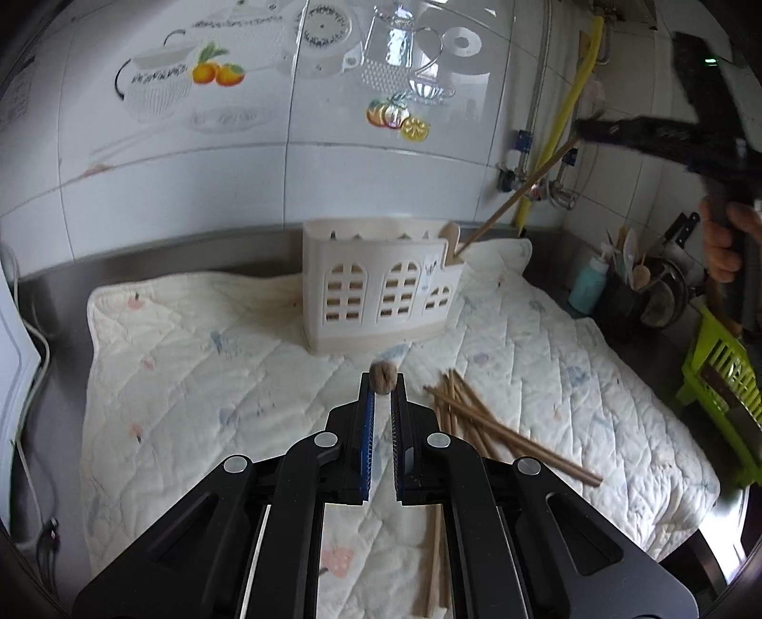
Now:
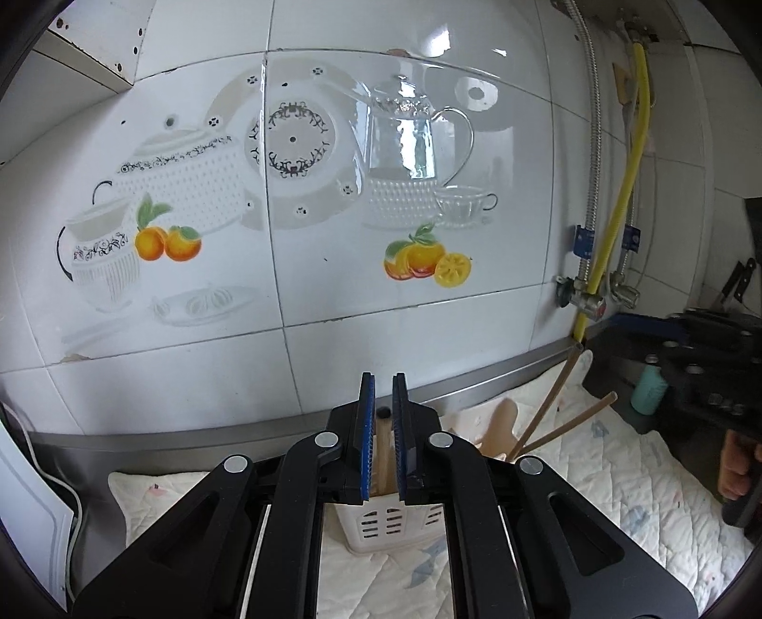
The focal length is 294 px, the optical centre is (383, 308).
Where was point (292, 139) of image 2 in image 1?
[321, 26]
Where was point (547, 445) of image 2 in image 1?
[488, 301]
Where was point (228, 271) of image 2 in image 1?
[259, 97]
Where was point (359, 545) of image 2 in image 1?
[319, 335]
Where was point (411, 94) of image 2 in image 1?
[404, 16]
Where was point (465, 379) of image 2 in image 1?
hidden
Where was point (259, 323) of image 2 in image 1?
[270, 137]
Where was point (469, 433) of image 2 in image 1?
[419, 246]
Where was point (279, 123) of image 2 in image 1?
[315, 15]
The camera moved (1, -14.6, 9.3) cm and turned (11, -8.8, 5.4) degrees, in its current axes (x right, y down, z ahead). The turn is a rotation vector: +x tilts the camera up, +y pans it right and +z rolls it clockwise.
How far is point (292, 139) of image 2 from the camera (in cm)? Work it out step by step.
Same point in image 1: (321, 26)
Lens distortion: too large to triangulate
Estimated depth ≈ 20.0 cm
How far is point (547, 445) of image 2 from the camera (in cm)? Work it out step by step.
Same point in image 1: (488, 301)
Lens distortion: too large to triangulate
Estimated depth ≈ 36.0 cm
